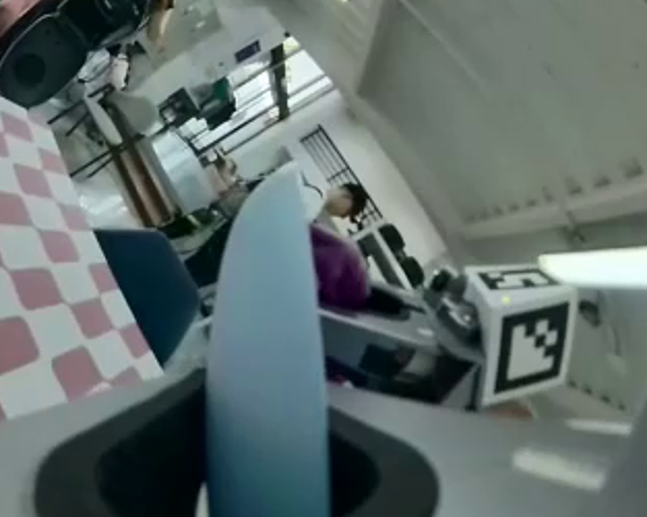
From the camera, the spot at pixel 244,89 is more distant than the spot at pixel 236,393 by 5.25 meters.
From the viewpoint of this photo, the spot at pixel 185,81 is 3.52 meters away.
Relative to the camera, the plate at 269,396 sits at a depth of 0.08 meters.
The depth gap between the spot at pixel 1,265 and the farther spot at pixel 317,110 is 6.14 meters.
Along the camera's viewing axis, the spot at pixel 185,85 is 3.63 meters out.
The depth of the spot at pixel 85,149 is 2.10 meters.
